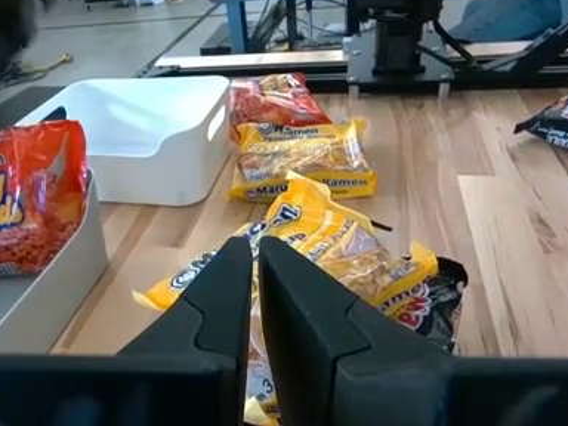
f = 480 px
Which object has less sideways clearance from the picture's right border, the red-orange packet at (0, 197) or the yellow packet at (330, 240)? the yellow packet
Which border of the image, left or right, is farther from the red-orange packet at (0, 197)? right
